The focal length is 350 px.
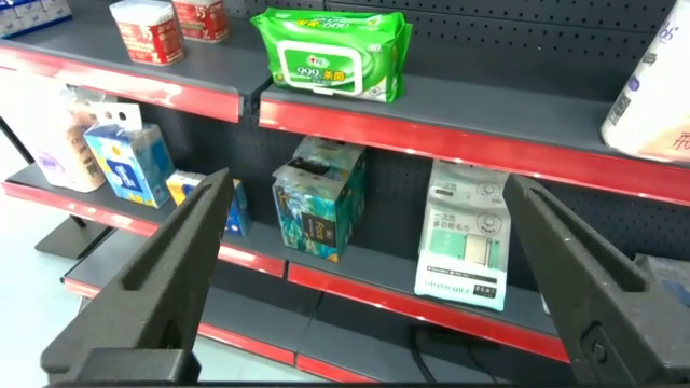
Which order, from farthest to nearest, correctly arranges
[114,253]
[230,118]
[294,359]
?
[114,253] → [294,359] → [230,118]

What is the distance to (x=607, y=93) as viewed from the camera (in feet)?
1.721

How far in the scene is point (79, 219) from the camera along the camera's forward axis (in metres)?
1.445

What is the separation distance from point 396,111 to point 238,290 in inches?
32.80

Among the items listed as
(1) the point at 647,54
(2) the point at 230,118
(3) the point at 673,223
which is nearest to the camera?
(1) the point at 647,54

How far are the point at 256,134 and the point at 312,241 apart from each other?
1.111 feet

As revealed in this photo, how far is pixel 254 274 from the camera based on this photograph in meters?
1.129

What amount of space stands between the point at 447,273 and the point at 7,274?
1.559m

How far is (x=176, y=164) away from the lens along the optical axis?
3.333ft

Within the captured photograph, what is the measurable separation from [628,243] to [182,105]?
955 mm

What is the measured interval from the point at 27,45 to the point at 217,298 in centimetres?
74.9

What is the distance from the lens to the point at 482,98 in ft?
1.668

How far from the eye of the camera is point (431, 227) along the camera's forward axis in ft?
2.388

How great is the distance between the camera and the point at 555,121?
466 millimetres

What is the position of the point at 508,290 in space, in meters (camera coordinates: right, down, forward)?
(0.335, 0.188, 0.737)

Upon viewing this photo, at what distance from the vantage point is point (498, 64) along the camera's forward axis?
59.4cm

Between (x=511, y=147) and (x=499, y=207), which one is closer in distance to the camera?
(x=511, y=147)

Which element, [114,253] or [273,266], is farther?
[114,253]

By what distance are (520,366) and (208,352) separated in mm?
903

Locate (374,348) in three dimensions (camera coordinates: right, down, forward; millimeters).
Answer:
(75, 412, 981)

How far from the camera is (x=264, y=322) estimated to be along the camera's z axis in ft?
3.332

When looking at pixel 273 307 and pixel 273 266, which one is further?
pixel 273 307

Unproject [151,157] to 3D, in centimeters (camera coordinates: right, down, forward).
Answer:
(-45.0, -9.8, 80.1)
